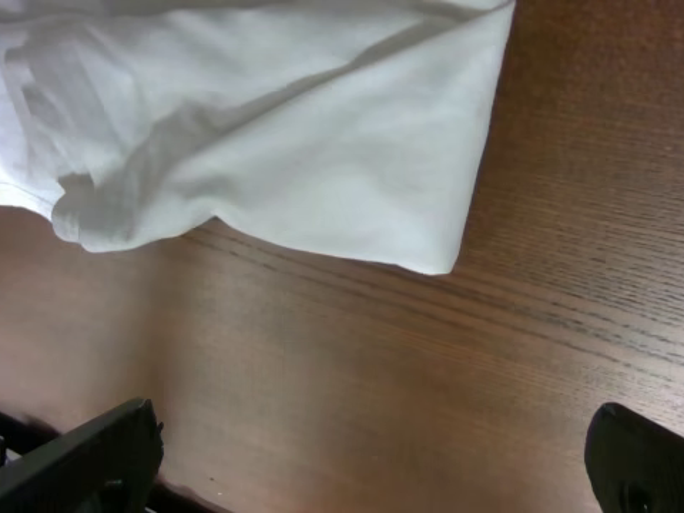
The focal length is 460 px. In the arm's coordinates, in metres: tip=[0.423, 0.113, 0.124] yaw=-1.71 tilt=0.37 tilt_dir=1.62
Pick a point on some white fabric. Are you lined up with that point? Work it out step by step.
White fabric: pixel (136, 116)
Spot straight below the gripper: (482, 200)
Offset right in the image: about -0.172 m
Offset up in the image: about 0.026 m
Image right, in the arm's axes = (cos(yaw), sin(yaw)) = (cos(-1.71), sin(-1.71)) = (-0.139, -0.990)
Image up, in the arm's axes = (-sin(yaw), cos(yaw)) = (0.990, -0.139)
Move = offset right * image right + offset up * image up = -0.172 * (-0.139, -0.990) + 0.026 * (0.990, -0.139) = (0.050, 0.167) m
Target = tip + move = (0.423, 0.113) + (0.050, 0.167) = (0.473, 0.280) m
Length of the move = sqrt(0.050^2 + 0.167^2) = 0.174 m
Lined up (within 0.02 m)? 0.174 >= 0.02, so no
